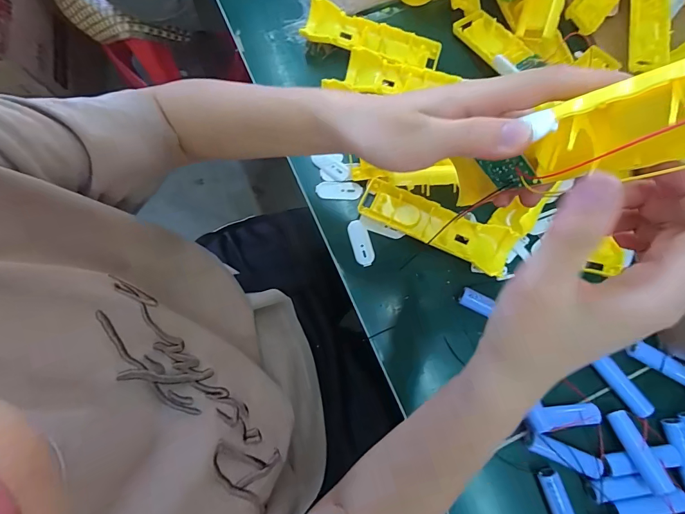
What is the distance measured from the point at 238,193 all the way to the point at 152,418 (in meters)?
1.05

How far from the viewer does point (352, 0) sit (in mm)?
451

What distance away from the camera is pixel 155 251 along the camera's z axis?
323 millimetres

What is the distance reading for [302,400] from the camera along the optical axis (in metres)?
0.44

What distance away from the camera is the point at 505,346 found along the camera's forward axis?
18.2cm

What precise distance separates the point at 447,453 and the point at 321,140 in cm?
21.9

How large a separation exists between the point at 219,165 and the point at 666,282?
4.075 ft

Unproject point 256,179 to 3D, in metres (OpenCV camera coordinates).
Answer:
(-0.281, -0.259, 1.218)

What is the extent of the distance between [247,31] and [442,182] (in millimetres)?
319

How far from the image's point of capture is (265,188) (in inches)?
47.88

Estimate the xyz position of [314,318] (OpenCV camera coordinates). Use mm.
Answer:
(-36, 79, 486)

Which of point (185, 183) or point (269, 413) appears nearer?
point (269, 413)

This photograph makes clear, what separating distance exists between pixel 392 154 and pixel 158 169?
0.22m

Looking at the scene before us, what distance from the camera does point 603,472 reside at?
0.34m

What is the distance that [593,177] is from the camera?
13.9 centimetres

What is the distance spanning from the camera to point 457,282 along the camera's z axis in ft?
1.26

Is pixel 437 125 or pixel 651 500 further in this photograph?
pixel 651 500

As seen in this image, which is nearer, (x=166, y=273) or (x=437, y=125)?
(x=437, y=125)

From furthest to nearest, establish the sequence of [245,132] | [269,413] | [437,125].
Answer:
[269,413] > [245,132] > [437,125]

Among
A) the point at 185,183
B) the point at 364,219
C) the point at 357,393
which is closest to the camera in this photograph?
the point at 364,219

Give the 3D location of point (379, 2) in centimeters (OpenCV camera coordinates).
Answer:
(4.6, -32.0, 45.0)

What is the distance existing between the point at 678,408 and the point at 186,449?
441 millimetres

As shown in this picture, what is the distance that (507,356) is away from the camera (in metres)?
0.18
